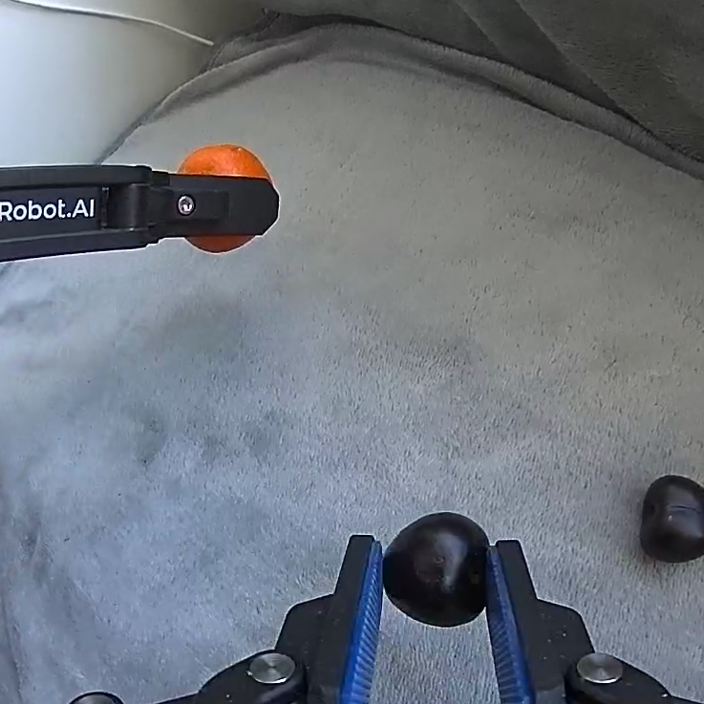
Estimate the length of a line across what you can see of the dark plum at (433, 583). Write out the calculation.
Actual size ≈ 2.4 cm
Edges: (432, 625), (437, 513)
Size in the image = sqrt((437 - 432)^2 + (625 - 513)^2) = 112 px
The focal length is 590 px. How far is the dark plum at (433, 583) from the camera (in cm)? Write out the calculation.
Distance from the camera = focal length * actual size / size in the image = 590 * 2.4 / 112 = 12.6 cm
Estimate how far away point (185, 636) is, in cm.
17.2
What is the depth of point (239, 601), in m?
0.176
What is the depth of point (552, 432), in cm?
18.1
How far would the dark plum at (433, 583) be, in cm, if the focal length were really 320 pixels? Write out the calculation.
Distance from the camera = focal length * actual size / size in the image = 320 * 2.4 / 112 = 6.9 cm
